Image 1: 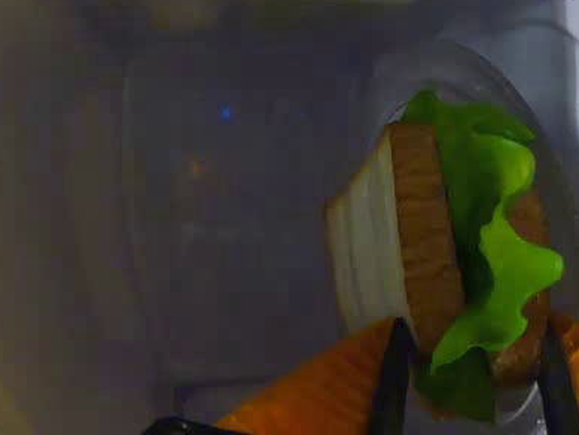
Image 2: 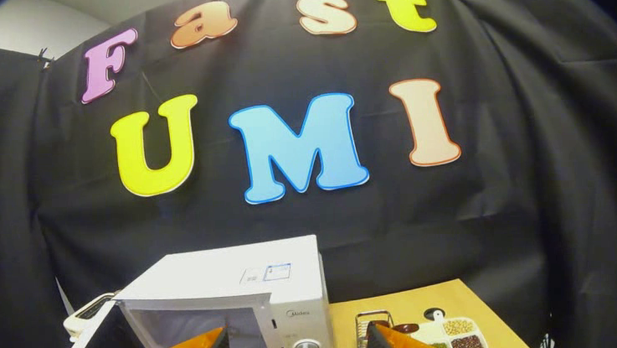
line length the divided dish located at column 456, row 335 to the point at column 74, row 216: 117.8 cm
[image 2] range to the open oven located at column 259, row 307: 36.8 cm
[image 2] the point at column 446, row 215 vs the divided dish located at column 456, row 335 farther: The point at column 446, row 215
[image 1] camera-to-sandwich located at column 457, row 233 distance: 12.2 cm
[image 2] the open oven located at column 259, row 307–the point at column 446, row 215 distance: 60.0 cm
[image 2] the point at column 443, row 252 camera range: 68.8 cm
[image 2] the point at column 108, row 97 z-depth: 68.5 cm
